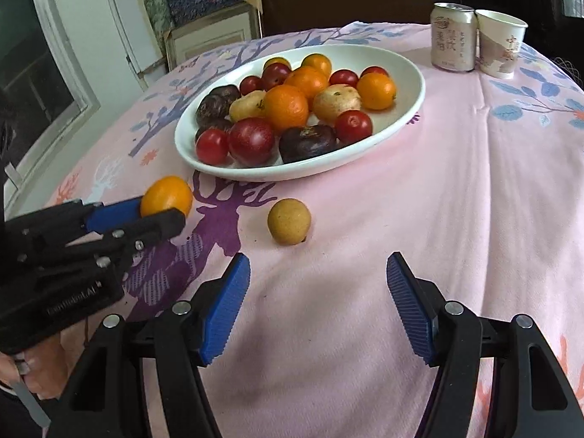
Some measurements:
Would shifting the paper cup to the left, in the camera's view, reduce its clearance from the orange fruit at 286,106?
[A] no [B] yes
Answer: B
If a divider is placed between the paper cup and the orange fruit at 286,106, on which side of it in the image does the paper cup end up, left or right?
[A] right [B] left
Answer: A
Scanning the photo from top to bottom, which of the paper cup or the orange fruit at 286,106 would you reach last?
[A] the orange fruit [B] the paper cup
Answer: A
